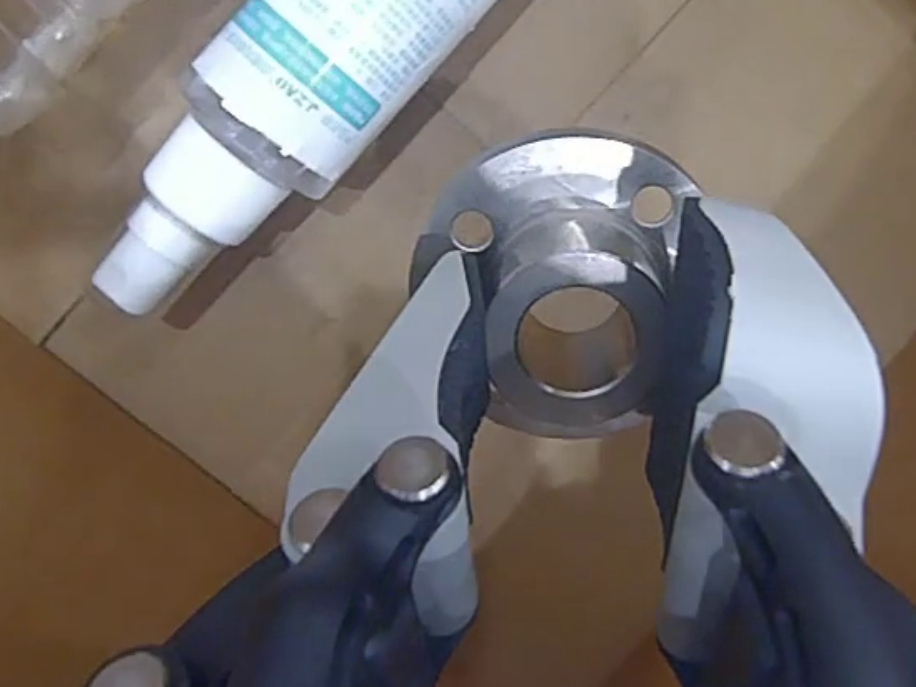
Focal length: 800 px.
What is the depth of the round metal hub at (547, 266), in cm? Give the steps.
Actual size ≈ 4.7 cm
Edges: (512, 425), (578, 132)
Apparent size = √((578 − 512)² + (425 − 132)²) = 300 px
Depth = focal length × actual size ÷ apparent size = 800 × 4.7 ÷ 300 = 12.5 cm
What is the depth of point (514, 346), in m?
0.114
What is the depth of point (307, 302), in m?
0.206
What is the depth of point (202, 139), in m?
0.173
